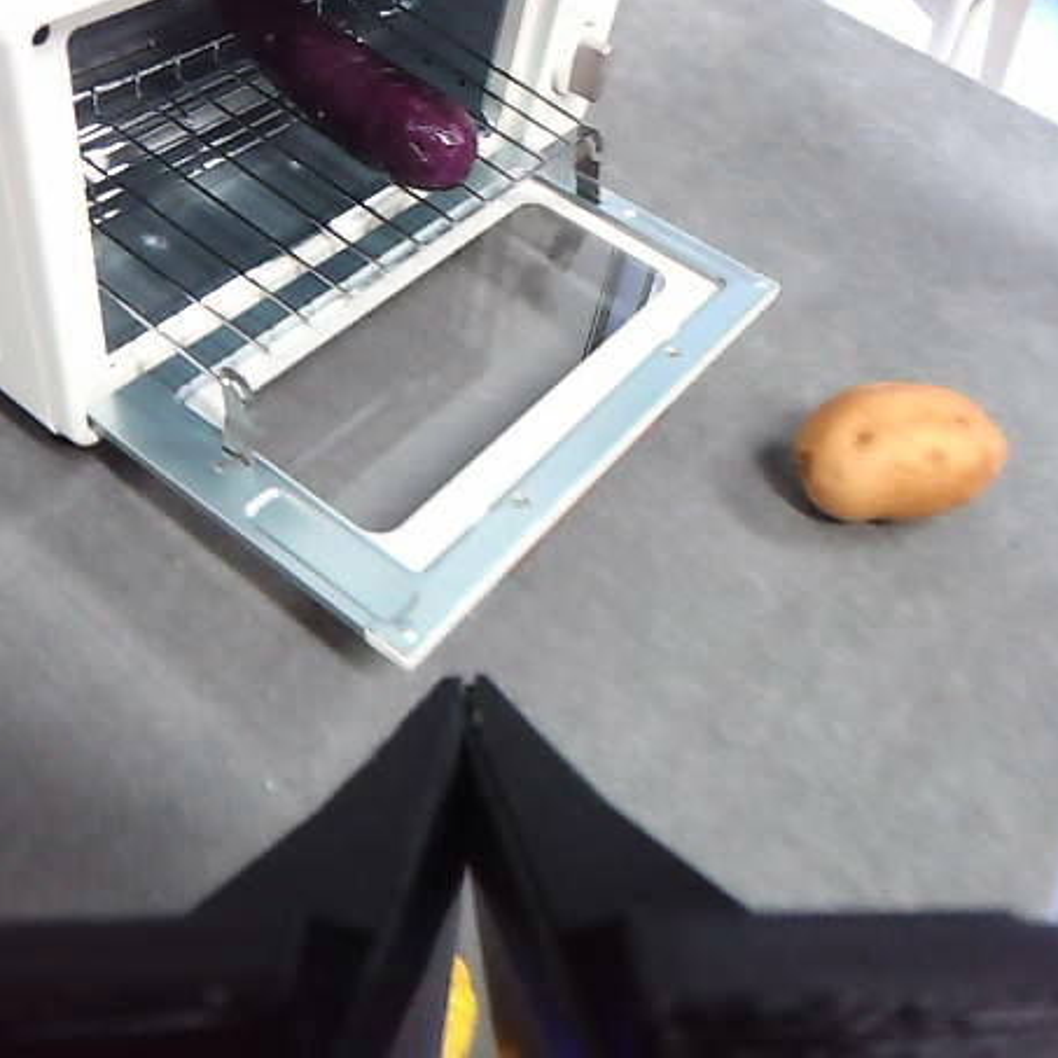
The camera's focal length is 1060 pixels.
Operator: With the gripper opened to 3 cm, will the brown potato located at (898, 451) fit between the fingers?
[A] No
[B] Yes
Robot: A
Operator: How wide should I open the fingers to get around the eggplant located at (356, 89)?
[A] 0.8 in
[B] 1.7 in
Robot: B
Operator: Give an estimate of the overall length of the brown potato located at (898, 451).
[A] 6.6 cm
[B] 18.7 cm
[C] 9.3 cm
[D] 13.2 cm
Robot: C
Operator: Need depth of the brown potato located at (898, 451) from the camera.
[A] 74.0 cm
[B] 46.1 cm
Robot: B
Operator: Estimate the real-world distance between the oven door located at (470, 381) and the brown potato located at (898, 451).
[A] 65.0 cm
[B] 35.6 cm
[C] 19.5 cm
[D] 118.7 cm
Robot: C
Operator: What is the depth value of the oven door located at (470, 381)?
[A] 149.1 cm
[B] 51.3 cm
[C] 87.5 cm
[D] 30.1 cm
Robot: B
